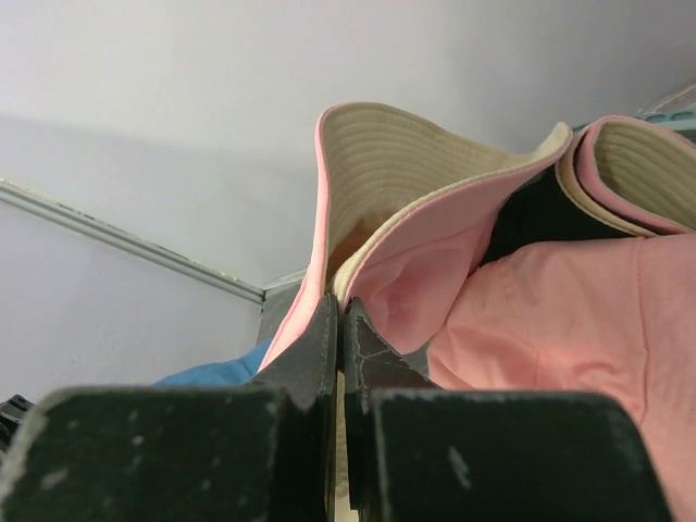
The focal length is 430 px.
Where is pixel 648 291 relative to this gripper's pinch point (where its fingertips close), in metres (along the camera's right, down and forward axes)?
(0.149, -0.002, 0.056)

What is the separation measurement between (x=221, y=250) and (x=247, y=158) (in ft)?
1.15

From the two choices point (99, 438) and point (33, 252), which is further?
point (33, 252)

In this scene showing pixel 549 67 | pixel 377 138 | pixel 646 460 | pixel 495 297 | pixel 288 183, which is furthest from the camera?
pixel 288 183

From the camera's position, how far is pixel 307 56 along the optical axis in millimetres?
447

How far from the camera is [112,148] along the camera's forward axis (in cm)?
63.7

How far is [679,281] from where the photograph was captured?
0.638ft

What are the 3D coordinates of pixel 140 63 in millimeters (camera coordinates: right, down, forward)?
(-238, -229, 484)

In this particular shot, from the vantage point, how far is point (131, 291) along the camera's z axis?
2.990 feet

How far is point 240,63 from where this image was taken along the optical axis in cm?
46.6

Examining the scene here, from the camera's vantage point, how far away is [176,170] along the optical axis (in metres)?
0.66

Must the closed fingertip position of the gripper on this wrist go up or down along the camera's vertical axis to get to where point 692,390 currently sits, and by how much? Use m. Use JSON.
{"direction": "down", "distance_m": 0.043}

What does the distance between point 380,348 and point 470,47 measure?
0.41m

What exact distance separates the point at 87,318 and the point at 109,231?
0.606 ft

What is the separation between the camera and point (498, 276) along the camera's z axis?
0.28 m

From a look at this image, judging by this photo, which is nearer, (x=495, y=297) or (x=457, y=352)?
(x=495, y=297)

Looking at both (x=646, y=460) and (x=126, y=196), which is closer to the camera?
(x=646, y=460)

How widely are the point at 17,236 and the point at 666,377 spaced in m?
0.99

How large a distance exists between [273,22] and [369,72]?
0.11 m

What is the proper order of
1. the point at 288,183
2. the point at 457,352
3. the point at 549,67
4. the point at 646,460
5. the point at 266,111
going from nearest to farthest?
the point at 646,460, the point at 457,352, the point at 549,67, the point at 266,111, the point at 288,183

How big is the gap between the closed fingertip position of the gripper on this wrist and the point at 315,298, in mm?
10

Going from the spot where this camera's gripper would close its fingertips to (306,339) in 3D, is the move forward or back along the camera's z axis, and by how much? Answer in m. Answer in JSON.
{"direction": "back", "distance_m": 0.046}

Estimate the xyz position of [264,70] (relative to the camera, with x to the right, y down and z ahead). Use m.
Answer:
(-0.092, -0.214, 0.470)

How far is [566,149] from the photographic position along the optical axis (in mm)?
212

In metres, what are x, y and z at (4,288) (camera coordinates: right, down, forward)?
(-0.627, 0.048, 0.767)

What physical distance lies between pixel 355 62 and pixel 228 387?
1.537 feet

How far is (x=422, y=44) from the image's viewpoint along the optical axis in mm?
419
